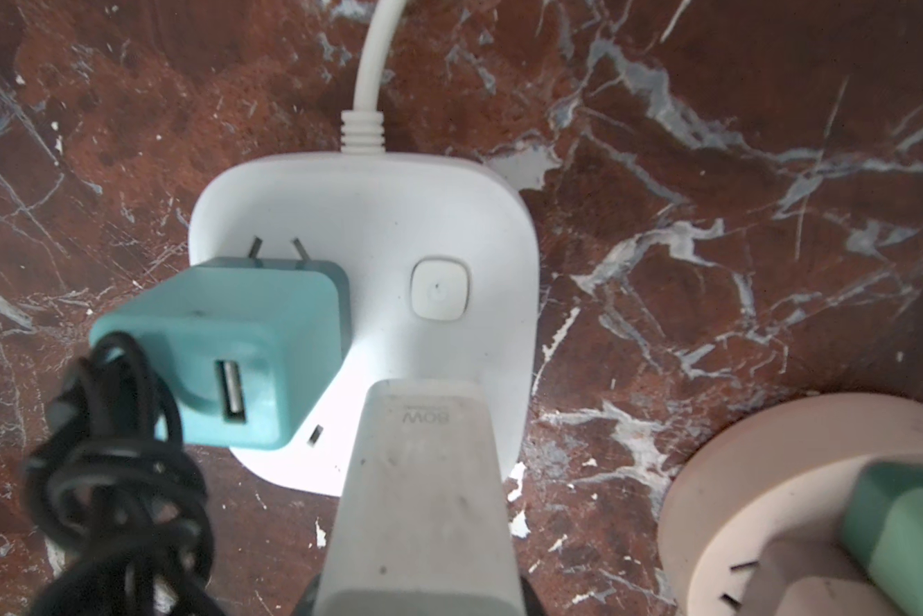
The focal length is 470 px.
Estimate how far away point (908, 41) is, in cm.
11.4
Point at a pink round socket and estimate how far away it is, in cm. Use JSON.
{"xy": [774, 485], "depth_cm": 12.9}
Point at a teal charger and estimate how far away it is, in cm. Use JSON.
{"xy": [226, 353], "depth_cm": 8.9}
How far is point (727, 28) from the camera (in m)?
0.12
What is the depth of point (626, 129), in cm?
13.0
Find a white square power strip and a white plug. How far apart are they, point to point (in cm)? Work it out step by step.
White square power strip: at (362, 245), depth ≈ 12.3 cm
White plug: at (424, 506), depth ≈ 8.1 cm
Offset in the image plane ≈ 5.1 cm
Depth offset = 12.3 - 8.1 = 4.2 cm
Total distance = √(offset in the image plane² + depth offset²) = √(5.1² + 4.2²) = 6.6 cm
